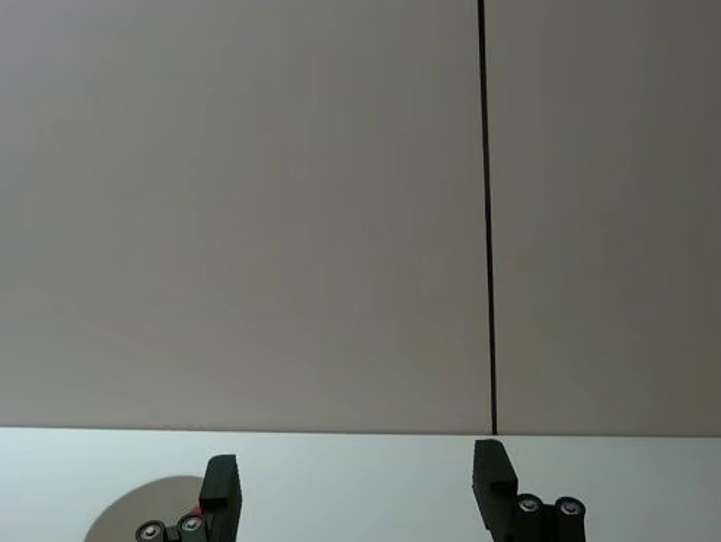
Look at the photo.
Q: Of the two, pixel (178, 415) and pixel (278, 10), which one is farther back?
A: Pixel (178, 415), by depth.
Q: Who's closer to the camera, pixel (274, 407) or pixel (259, 152)?
A: Looks like pixel (259, 152).
Q: Looking at this photo, what's the depth of pixel (386, 370)? (in meters)
A: Around 0.546 m.
Q: Could you work out the distance between pixel (386, 370) and pixel (324, 373)? (in meters)
A: 0.062 m
Q: How much distance separates the camera from pixel (182, 446)? (in meters)
A: About 0.575 m.
Q: Camera distance of pixel (324, 373)? (in meters)
A: 0.558 m or so.
